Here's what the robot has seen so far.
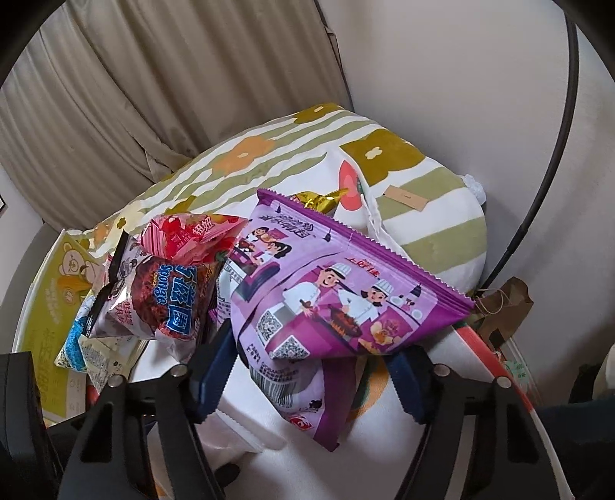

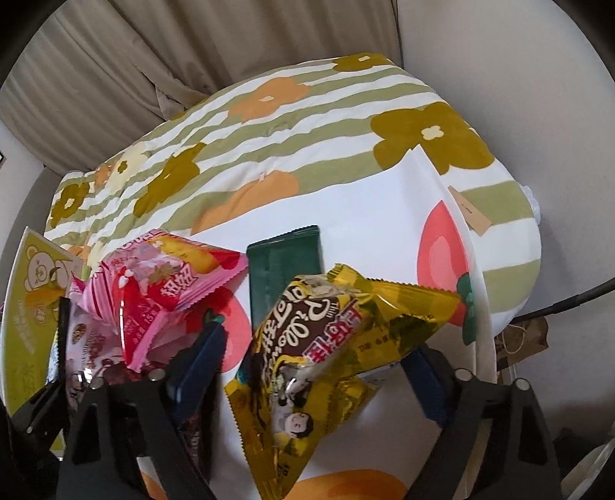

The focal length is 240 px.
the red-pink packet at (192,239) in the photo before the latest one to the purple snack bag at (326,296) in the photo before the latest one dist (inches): 5.5
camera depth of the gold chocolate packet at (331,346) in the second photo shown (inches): 2.6
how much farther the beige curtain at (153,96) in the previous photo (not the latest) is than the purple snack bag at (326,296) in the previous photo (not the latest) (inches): 22.1
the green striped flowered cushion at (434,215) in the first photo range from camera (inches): 13.4
